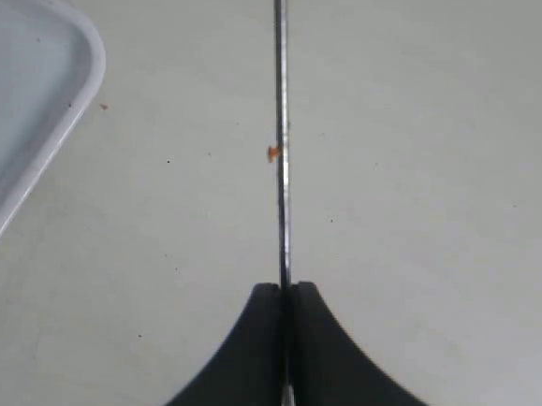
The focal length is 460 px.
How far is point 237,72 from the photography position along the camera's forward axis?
241 mm

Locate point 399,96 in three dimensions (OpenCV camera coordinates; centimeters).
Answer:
(7.0, -5.8, 25.0)

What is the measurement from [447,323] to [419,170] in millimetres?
80

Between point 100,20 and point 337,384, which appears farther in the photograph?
point 100,20

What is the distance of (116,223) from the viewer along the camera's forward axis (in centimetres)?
22.5

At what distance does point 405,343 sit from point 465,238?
64mm

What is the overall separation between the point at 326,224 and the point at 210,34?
117mm

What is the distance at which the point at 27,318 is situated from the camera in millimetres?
216

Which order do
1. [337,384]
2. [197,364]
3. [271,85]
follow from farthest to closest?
[271,85] > [197,364] > [337,384]

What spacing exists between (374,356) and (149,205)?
0.134 m

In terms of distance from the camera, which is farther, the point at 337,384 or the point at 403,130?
the point at 403,130

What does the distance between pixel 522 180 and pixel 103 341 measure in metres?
0.232

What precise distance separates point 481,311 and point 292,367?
0.563 ft

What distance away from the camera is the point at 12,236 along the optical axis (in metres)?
0.219

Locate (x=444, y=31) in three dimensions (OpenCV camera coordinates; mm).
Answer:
(98, -97, 259)

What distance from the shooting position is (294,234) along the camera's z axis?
234 millimetres

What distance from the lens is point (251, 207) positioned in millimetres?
234

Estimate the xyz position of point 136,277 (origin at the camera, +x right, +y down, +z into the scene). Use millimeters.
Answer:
(-64, 35, 223)

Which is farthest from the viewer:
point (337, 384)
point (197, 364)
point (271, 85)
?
point (271, 85)

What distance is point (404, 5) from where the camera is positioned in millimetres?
257

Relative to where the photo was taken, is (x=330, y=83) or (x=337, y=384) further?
(x=330, y=83)

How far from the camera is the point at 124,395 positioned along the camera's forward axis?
8.54 inches

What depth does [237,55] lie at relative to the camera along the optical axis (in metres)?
0.242
